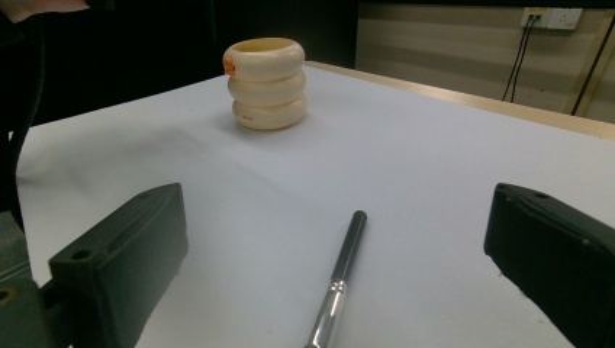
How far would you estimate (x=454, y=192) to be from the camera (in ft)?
0.926

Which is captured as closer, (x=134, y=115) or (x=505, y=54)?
(x=134, y=115)

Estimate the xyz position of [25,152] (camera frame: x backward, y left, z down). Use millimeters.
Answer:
(-412, 371, -26)

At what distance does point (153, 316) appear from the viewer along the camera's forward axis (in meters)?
0.198

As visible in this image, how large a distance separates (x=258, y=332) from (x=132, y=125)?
0.393 metres

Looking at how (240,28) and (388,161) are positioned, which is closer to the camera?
(388,161)

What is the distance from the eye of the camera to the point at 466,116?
0.410m

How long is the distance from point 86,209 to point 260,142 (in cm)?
19.1

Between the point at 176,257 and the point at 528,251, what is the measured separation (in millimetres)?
88

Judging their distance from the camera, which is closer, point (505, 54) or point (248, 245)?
point (248, 245)

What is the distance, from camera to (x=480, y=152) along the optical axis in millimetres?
335

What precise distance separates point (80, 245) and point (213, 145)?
33.8 centimetres

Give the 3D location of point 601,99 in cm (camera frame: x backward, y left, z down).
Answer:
(-116.5, -109.5, -27.4)

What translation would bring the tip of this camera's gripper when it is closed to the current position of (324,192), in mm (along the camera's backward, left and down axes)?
(-183, -7, 11)

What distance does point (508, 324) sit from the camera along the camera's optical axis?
0.587 ft

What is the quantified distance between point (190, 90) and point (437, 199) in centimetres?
47.9

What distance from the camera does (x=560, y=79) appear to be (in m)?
1.210

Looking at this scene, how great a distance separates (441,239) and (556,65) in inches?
53.94

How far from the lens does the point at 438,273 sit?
21.1 cm

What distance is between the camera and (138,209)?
0.075m

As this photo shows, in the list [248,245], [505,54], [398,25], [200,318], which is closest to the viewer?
[200,318]

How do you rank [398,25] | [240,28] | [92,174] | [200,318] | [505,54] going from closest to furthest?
[200,318]
[92,174]
[240,28]
[505,54]
[398,25]

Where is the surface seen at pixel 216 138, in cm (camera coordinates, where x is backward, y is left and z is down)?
(-40.5, 11.6, -4.4)

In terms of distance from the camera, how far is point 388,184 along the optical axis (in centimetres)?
29.8

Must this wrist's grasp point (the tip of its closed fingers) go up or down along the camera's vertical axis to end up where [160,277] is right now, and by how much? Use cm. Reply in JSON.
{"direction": "down", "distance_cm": 1.9}

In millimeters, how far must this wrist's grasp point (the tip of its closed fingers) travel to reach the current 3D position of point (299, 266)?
128

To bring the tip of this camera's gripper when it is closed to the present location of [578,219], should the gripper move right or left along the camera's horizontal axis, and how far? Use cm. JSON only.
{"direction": "right", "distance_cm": 4.8}
